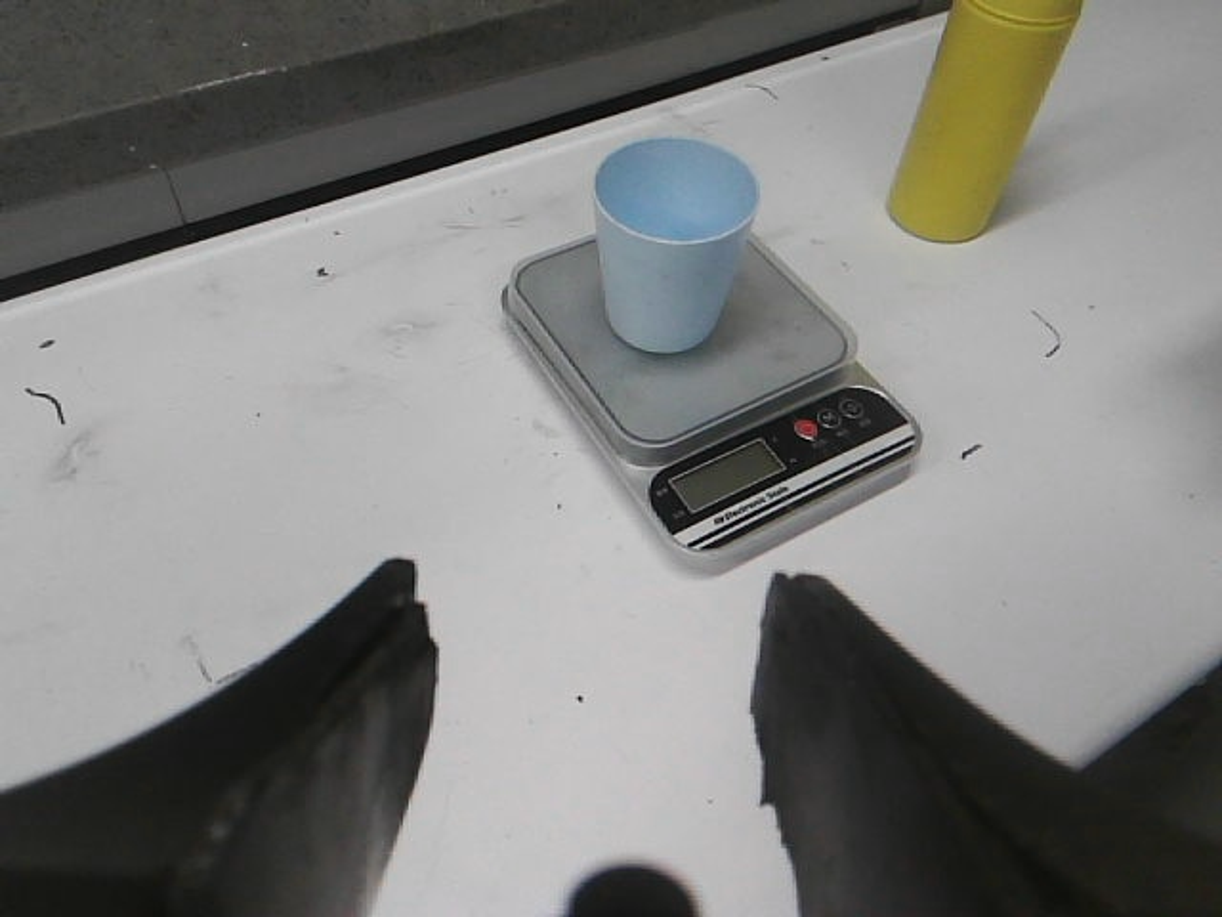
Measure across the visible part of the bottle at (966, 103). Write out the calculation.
Actual size: about 6.1 cm
Opposite edges: (926, 86), (1027, 130)
Apparent size = sqrt((1027 - 926)^2 + (130 - 86)^2) = 110 px
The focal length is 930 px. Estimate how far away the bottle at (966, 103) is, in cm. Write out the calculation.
Depth = focal length * actual size / apparent size = 930 * 6.1 / 110 = 51.6 cm
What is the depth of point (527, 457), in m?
0.471
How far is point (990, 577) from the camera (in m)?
0.436
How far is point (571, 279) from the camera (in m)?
0.498
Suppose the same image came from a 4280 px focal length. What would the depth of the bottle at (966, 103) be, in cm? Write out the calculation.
Depth = focal length * actual size / apparent size = 4280 * 6.1 / 110 = 237.3 cm
